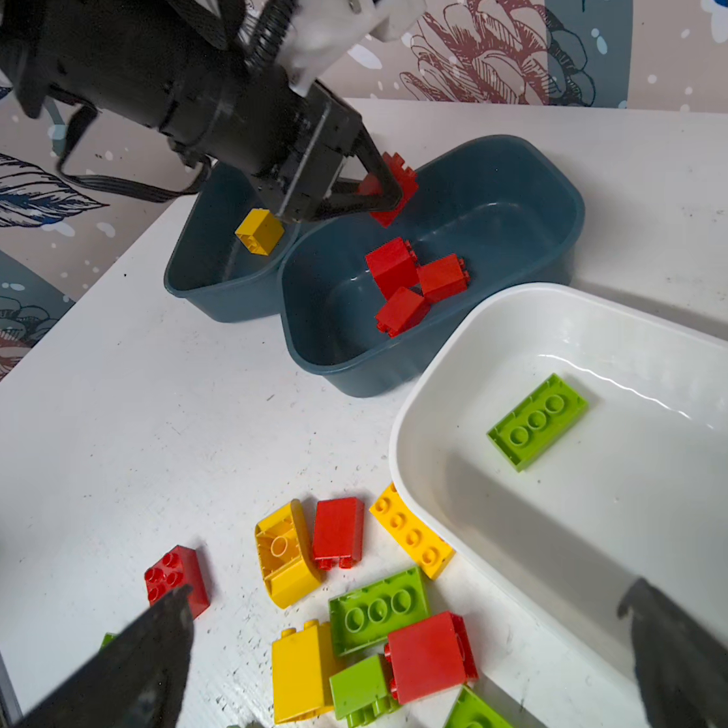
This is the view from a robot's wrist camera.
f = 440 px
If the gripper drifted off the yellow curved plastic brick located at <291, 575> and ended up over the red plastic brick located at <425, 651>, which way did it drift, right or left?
right
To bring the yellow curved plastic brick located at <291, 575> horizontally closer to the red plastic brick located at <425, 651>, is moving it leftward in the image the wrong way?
yes
